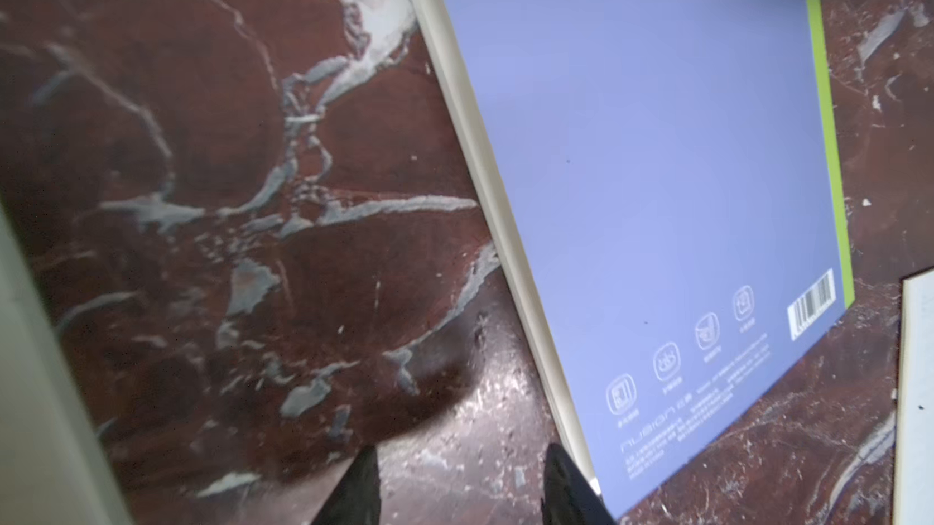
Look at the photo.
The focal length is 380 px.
Check: the page at column 28, row 517 lies to the left of the end effector?
(A) Yes (B) No

A

Would you say the notebook at column 626, row 47 is less than 0.2 meters from the gripper's fingertips?
(A) No (B) Yes

B

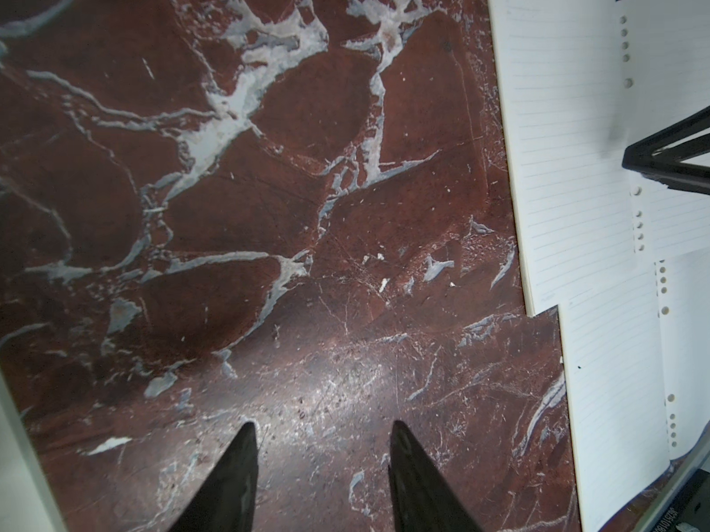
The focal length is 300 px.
Check: the page at column 609, row 322 lies to the left of the end effector?
(A) Yes (B) No

B

Would you say the notebook at column 609, row 69 is less than 0.25 meters from the gripper's fingertips?
(A) Yes (B) No

B

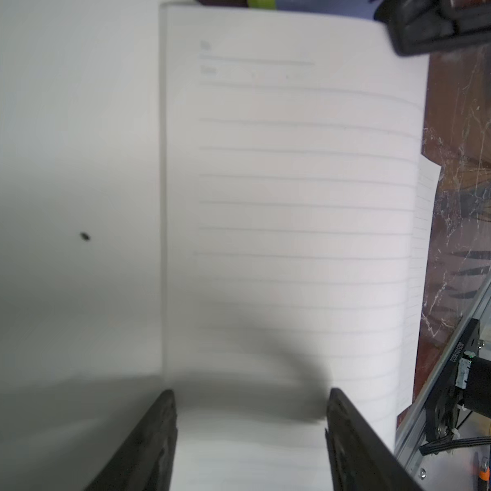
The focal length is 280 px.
Check: the notebook at column 206, row 137 lies to the left of the end effector?
(A) No (B) Yes

B

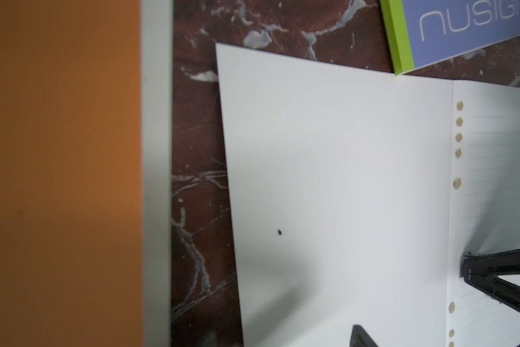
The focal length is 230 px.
Check: the green strip at column 396, row 23 lies to the left of the end effector?
(A) No (B) Yes

A

